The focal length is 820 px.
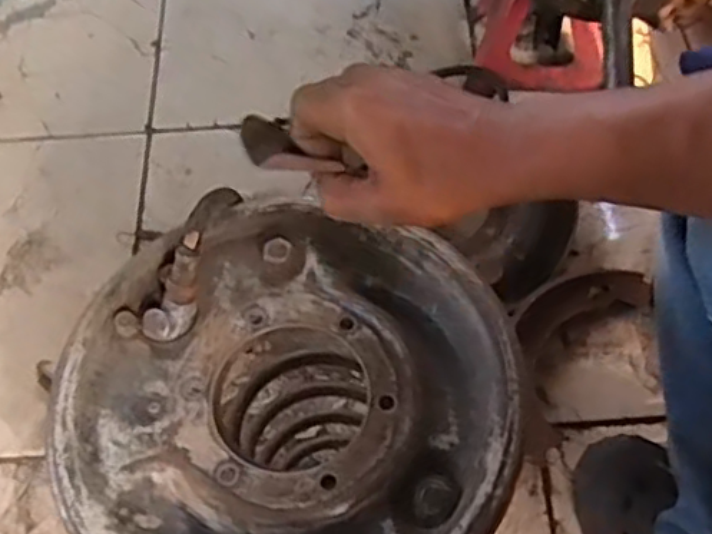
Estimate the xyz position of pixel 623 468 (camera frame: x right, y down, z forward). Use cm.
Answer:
(23.7, 17.9, 70.7)

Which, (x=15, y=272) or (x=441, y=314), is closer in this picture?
(x=441, y=314)

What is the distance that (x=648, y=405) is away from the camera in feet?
2.614

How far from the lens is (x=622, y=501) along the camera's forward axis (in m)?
0.681

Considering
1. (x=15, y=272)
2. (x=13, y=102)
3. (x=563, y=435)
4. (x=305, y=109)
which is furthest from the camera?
(x=13, y=102)

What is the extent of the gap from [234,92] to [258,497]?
2.209ft

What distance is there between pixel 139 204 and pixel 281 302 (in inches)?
19.04

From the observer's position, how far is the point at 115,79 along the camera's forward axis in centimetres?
104.3

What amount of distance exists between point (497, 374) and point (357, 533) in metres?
0.121

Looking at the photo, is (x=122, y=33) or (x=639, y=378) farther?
(x=122, y=33)

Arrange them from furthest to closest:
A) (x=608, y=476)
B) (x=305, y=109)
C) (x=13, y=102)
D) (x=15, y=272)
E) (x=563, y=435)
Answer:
1. (x=13, y=102)
2. (x=15, y=272)
3. (x=563, y=435)
4. (x=608, y=476)
5. (x=305, y=109)

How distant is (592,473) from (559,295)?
0.630 ft

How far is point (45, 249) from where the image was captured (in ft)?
2.979

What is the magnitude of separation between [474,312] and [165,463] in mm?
201

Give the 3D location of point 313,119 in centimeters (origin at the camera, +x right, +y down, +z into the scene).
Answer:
(-2.2, -7.4, 41.9)

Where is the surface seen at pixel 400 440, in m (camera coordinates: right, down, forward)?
(0.026, 0.100, 0.468)

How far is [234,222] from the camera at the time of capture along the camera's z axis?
53.8 centimetres

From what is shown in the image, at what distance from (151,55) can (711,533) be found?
85.2 centimetres

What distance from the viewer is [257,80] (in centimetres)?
102.9

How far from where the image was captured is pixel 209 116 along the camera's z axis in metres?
1.026

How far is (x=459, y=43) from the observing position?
1.076 m

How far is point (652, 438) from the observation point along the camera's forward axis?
77.7 centimetres

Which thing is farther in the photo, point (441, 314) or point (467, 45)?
point (467, 45)
